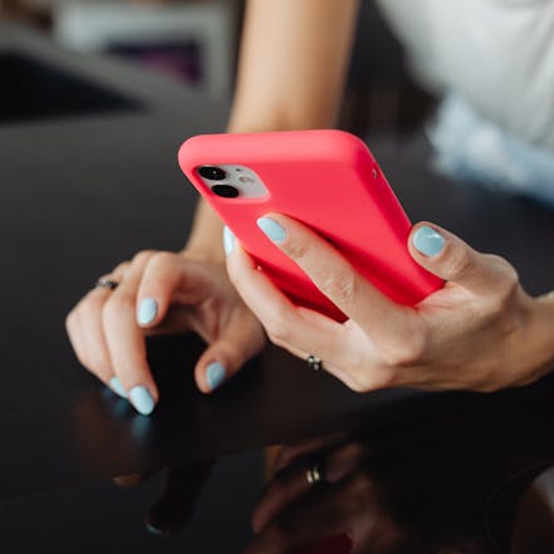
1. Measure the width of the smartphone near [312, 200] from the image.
0.07 metres
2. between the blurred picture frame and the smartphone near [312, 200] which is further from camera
the blurred picture frame
